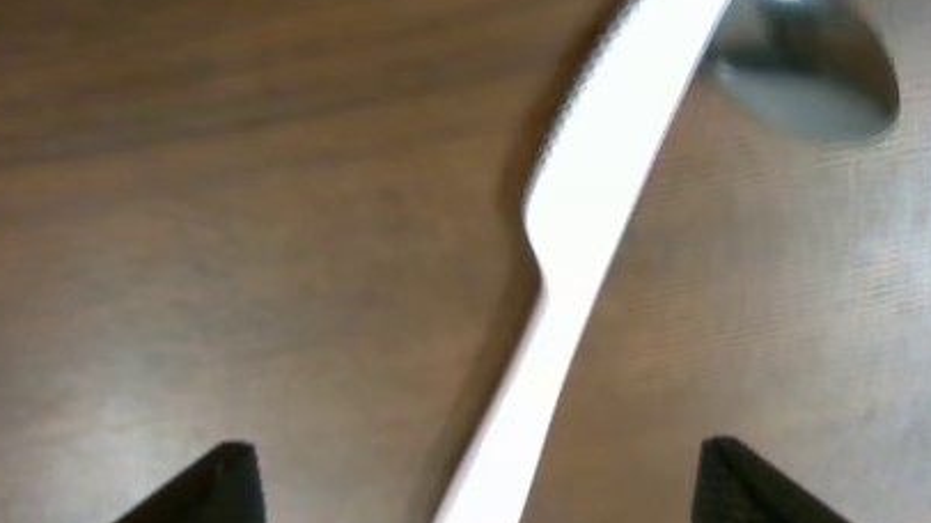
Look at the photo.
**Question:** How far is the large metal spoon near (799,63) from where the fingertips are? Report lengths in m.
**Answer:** Measured from the fingertips, the large metal spoon near (799,63) is 0.106 meters away.

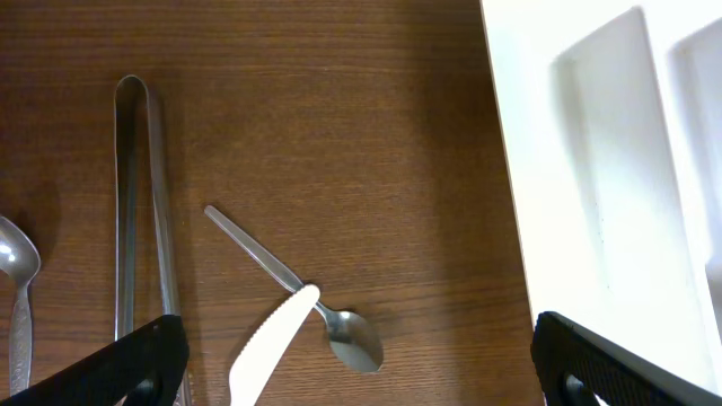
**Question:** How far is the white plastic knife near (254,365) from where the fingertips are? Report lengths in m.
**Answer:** Measured from the fingertips, the white plastic knife near (254,365) is 0.150 meters away.

